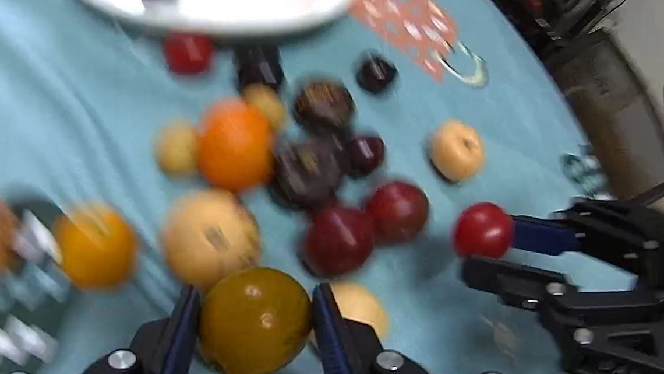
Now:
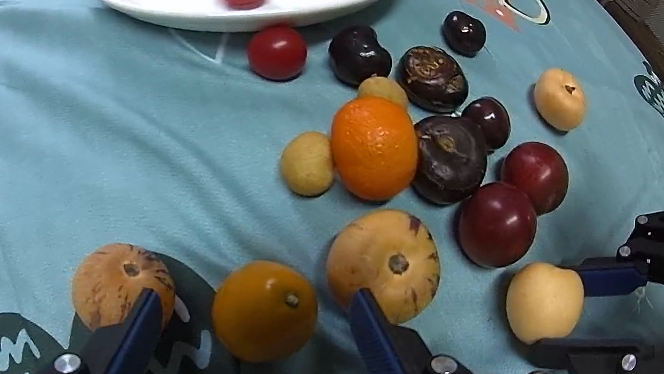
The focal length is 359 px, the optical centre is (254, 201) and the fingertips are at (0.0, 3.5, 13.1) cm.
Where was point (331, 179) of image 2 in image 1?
[193, 164]
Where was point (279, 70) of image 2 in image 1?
[185, 71]
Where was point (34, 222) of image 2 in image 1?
out of view
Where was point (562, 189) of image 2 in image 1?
[417, 226]
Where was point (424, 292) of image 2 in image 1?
[236, 269]
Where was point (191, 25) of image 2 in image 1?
[124, 16]
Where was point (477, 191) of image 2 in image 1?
[325, 205]
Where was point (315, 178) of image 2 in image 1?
[178, 160]
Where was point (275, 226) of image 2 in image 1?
[137, 191]
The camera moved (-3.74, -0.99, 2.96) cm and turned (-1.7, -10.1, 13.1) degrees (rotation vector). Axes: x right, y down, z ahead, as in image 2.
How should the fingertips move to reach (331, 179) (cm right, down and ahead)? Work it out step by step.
Match in image 1: (193, 164)
Lens distortion: small
Without the rotation = (193, 164) rotated by (1.7, 10.1, -13.1) degrees = (248, 161)
Disparity in x = 248 - 331 = -83 px
Pixels from centre = 248 - 254 = -6 px
Depth = (focal length · move right - pixels from centre · move ahead) / disparity = (359 · (-3.74) - (-6) · 2.96) / (-83) = (-1342.66 - (-17.76)) / (-83) = -1324.9 / (-83) = 16.0 cm
Right of the camera = (x - centre x) · depth / focal length = (331 - 254) · 16.0 / 359 = 3.4 cm
Down from the camera = (y - centre y) · depth / focal length = (179 - 201) · 16.0 / 359 = -1.0 cm
From the fingertips = (right, down, depth) - fingertips = (3.4, -1.0, 16.0) - (0.0, 3.5, 13.1) = (3.4, -4.5, 2.9) cm
Between the fingers? no
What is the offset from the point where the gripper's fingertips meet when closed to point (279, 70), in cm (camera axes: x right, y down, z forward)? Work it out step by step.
Match in image 1: (185, 71)
Lens distortion: too large to triangulate
Depth ≈ 18.0 cm
Right of the camera ≈ 1.3 cm
Down from the camera ≈ -6.9 cm
From the fingertips = (right, down, depth) - fingertips = (1.3, -6.9, 18.0) - (0.0, 3.5, 13.1) = (1.3, -10.4, 4.9) cm
Between the fingers? no
